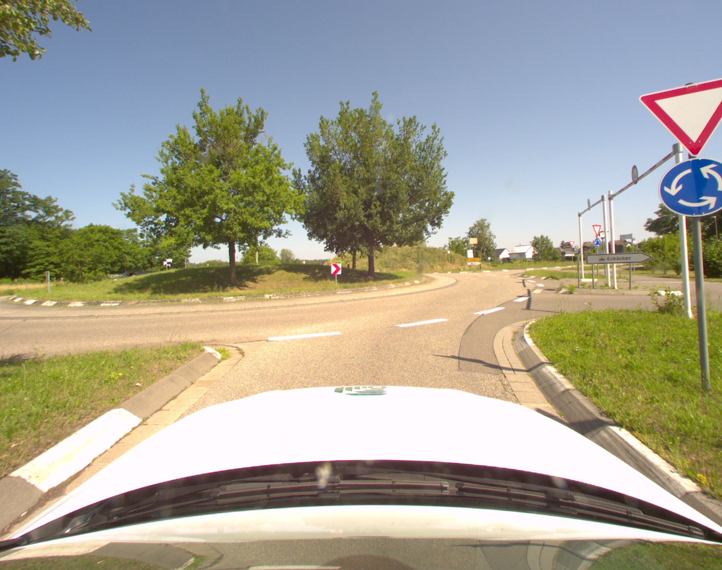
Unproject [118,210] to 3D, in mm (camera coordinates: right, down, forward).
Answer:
(-9752, -2941, 12645)

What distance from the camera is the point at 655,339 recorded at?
5.35 meters

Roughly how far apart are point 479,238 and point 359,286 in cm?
2465

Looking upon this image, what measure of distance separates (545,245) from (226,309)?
6721 centimetres

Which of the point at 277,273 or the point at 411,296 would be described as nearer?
the point at 411,296

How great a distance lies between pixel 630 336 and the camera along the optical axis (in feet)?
18.6

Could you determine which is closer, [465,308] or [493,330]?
[493,330]

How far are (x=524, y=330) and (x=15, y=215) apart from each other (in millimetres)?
97735

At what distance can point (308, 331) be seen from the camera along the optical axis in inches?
284

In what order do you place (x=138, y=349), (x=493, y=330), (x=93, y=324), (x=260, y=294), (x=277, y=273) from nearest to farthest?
(x=138, y=349), (x=493, y=330), (x=93, y=324), (x=260, y=294), (x=277, y=273)

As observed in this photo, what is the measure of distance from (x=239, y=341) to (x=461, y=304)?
7.12 meters

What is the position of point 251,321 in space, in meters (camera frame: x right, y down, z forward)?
(-2.93, 0.96, 8.63)

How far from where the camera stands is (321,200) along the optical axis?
65.3 ft

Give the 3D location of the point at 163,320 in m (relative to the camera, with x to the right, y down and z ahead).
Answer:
(-5.70, 0.99, 9.30)

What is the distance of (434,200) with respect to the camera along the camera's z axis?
1752 cm

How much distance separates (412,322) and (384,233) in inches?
353

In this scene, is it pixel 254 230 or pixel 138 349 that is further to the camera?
pixel 254 230

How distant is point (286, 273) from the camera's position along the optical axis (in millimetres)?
18481

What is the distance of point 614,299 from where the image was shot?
431 inches

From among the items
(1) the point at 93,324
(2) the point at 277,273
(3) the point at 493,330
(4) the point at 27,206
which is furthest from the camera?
(4) the point at 27,206

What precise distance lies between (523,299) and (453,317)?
4571 millimetres

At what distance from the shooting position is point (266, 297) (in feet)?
42.1

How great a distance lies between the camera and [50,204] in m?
67.6
